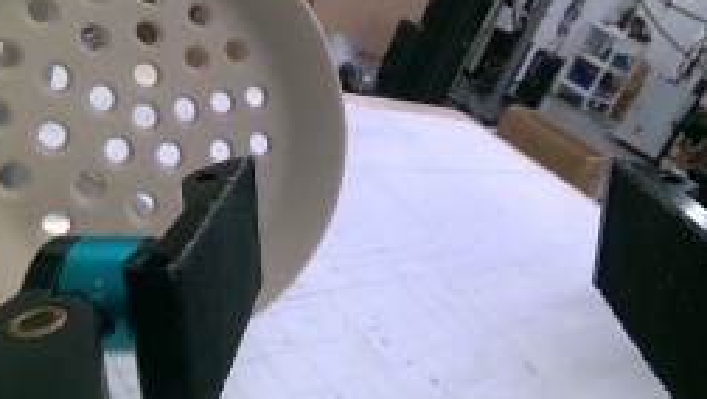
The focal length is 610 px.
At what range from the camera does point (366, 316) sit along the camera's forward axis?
32.0cm

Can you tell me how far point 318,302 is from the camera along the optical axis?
0.314 meters

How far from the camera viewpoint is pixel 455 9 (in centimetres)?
151.6

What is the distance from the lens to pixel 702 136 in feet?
12.760

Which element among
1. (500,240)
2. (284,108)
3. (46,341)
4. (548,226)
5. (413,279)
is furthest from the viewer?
(548,226)

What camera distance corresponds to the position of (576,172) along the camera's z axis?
85.68 inches

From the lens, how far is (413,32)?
296.5 centimetres

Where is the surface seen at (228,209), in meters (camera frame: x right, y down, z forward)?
(-0.018, 0.001, 0.089)

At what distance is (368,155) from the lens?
527 mm

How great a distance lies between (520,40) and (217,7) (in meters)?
3.731

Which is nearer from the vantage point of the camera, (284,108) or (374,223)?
(284,108)

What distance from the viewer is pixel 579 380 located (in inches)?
13.74

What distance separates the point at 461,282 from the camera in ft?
1.301

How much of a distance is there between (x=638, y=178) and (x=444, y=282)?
300 millimetres

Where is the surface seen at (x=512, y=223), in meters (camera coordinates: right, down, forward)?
(0.138, 0.020, 0.527)

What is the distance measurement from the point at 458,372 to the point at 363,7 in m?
3.256

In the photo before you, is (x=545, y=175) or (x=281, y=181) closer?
(x=281, y=181)

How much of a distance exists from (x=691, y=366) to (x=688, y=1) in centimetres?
521.0

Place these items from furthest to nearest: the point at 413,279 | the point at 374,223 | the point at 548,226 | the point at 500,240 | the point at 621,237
the point at 548,226, the point at 500,240, the point at 374,223, the point at 413,279, the point at 621,237

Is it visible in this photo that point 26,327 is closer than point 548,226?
Yes

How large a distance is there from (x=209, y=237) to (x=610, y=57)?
5.273 metres

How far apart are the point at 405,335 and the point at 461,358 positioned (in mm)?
32

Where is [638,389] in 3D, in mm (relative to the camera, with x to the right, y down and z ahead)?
(174, 115, 369)
